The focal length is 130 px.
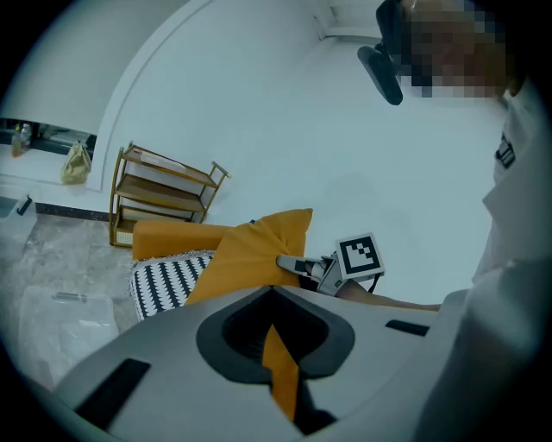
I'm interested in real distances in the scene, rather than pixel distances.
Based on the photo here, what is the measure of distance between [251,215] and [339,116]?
0.868 metres

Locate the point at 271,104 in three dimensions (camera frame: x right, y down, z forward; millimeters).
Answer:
(-17, -1017, 922)

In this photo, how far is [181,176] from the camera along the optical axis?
691mm

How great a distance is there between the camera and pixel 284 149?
0.808m

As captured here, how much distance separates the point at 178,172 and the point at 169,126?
0.386 meters

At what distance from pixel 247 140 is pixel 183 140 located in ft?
1.687

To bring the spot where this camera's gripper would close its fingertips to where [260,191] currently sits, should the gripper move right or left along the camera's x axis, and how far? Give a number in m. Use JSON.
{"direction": "left", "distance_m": 0.093}

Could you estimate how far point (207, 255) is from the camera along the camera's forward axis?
67.8cm

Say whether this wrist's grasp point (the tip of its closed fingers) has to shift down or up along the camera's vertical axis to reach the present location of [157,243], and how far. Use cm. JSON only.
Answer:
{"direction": "down", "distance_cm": 4.2}

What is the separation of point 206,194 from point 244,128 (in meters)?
0.671

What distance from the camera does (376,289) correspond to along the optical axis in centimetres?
48.1

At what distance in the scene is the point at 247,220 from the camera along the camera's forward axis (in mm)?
922

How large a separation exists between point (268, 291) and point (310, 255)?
62.2cm

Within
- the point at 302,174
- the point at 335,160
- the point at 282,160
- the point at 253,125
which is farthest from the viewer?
the point at 253,125

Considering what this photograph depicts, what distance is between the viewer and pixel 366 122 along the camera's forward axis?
540 mm

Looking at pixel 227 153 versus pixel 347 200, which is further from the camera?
pixel 227 153

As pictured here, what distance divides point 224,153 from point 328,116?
2.812 ft

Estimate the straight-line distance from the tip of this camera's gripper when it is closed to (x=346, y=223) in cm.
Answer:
59.2

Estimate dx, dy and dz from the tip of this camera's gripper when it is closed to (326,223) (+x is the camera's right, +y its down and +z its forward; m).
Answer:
(0.262, -0.045, 0.531)

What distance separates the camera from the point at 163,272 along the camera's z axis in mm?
455

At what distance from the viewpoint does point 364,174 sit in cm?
55.4

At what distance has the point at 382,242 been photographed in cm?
49.4

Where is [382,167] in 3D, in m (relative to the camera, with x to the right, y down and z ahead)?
(0.534, -0.263, 0.507)

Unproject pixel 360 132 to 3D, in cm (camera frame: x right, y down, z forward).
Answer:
(48.2, -49.0, 56.1)

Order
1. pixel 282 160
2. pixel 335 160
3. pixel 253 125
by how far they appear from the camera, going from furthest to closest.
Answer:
pixel 253 125 > pixel 282 160 > pixel 335 160

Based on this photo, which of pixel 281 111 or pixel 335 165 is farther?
pixel 281 111
